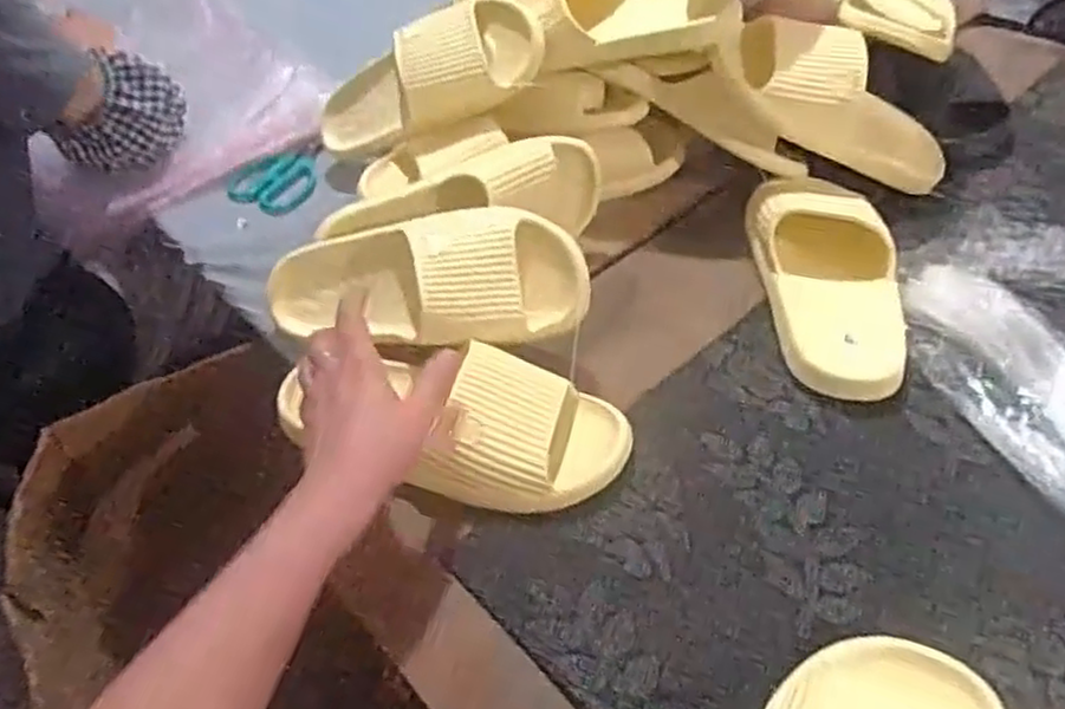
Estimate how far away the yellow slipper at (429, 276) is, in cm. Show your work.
Edges: (266, 284), (589, 276)
Real size across the view ≈ 24.4 cm
Apparent size = √((589 - 266)² + (284 - 276)²) = 323 px
Focal length ≈ 850 px
Depth = focal length × real size / apparent size = 850 × 24.4 / 323 = 64.2 cm
